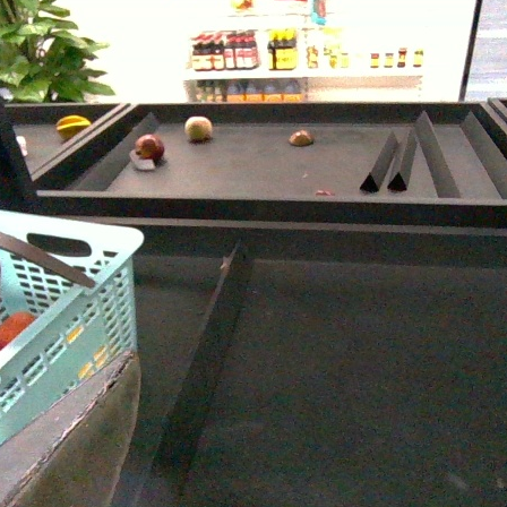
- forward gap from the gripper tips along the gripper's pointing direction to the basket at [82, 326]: 11.9 inches
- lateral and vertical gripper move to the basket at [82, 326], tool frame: Left 8.9 inches, down 8.8 inches
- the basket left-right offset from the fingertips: Left 8.9 inches
